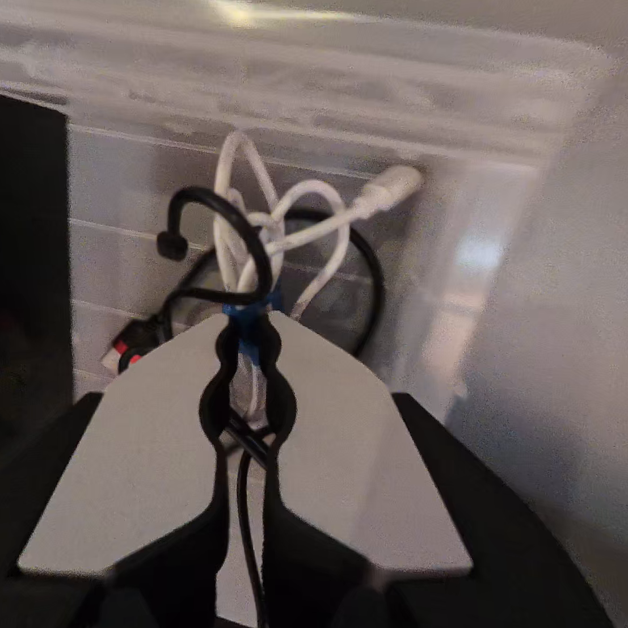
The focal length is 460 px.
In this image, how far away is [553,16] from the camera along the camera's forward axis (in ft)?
0.478

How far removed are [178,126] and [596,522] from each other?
221mm

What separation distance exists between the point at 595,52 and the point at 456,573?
0.148 metres

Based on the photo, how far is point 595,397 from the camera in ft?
0.584

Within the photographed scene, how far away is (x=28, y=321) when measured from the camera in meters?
0.156

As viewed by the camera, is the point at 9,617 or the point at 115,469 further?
the point at 115,469

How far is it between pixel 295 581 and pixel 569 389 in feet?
0.467

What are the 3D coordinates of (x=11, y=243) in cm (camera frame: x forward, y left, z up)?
(14.1, 10.2, 2.3)

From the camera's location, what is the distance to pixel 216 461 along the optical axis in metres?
0.075

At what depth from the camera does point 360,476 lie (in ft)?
0.250

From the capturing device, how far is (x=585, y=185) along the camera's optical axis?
158 mm

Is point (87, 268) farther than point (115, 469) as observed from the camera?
Yes

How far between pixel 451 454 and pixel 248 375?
0.318ft

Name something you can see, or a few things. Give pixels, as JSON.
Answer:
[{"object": "clear plastic bin", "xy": [235, 45]}]

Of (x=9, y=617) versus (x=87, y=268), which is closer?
(x=9, y=617)

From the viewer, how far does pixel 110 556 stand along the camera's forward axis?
5.8cm

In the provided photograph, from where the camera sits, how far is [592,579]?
0.202 metres

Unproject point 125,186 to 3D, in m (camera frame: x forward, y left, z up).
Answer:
(0.171, 0.074, 0.048)
